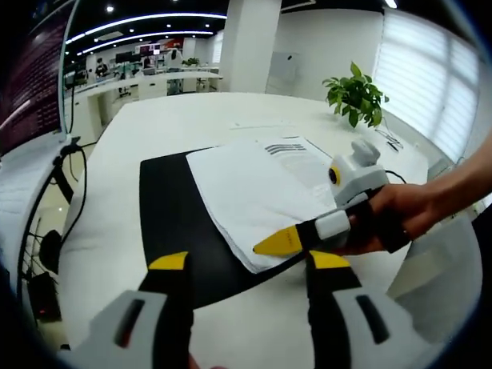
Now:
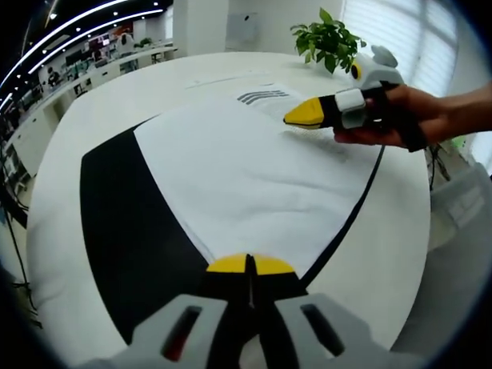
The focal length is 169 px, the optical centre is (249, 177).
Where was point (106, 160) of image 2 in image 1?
[163, 171]
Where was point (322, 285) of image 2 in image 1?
[288, 277]
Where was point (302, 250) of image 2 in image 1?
hidden
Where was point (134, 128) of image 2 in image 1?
[186, 153]
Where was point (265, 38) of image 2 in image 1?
[304, 80]
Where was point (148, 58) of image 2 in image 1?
[194, 80]
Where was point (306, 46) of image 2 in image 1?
[335, 99]
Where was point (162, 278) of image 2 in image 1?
[194, 249]
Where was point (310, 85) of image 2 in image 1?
[330, 140]
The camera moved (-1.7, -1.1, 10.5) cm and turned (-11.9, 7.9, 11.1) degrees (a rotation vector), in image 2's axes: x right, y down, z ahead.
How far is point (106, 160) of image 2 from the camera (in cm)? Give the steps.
Match in image 1: (163, 171)
Lens distortion: too large to triangulate
Estimated depth: about 17.8 cm
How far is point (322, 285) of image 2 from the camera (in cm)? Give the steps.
Match in image 1: (288, 277)
Lens distortion: too large to triangulate
Estimated depth: about 11.0 cm
